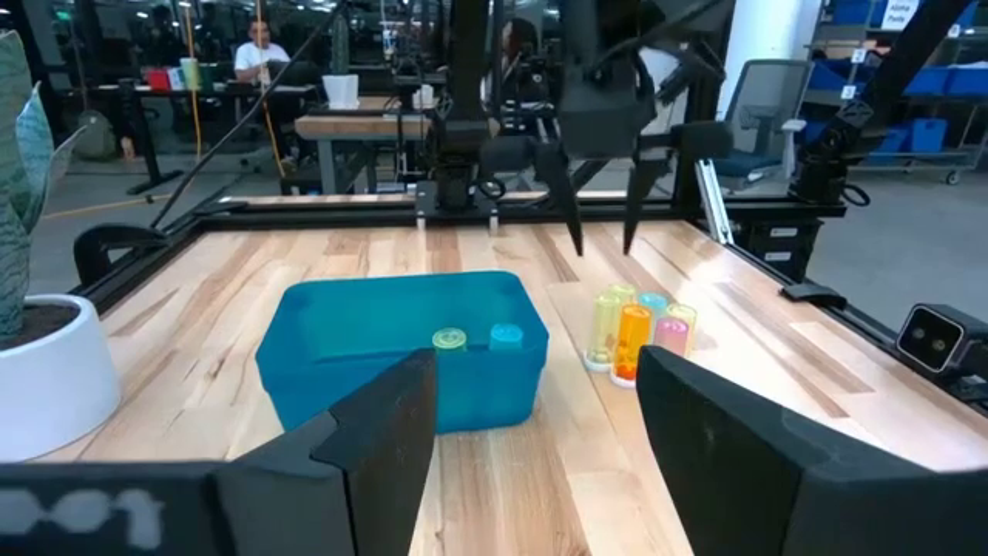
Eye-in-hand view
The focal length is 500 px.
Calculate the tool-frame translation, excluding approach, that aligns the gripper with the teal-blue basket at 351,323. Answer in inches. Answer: 5 inches left, 5 inches down
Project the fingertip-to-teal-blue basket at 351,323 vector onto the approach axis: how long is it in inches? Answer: around 11 inches
